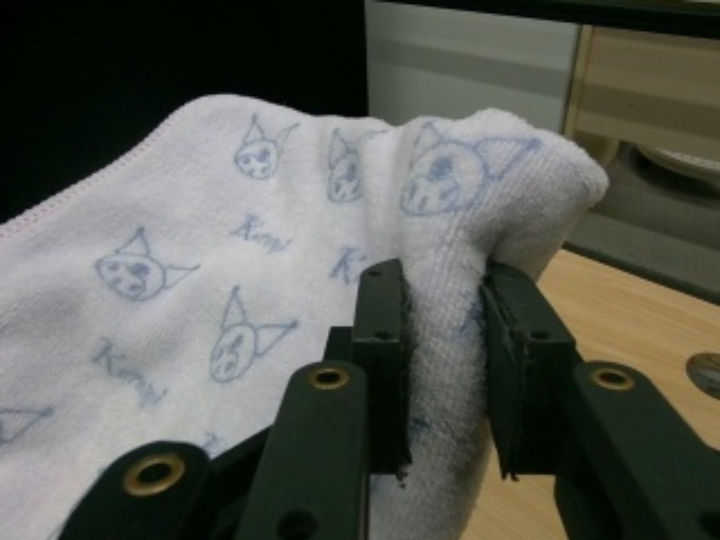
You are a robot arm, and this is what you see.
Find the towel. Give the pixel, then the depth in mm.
203,282, 137 mm
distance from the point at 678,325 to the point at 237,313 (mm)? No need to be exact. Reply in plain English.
Around 407 mm, point to point.
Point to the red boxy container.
I can't tell, because I don't see any red boxy container.
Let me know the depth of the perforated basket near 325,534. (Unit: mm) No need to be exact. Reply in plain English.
This image doesn't seem to have a perforated basket in it.
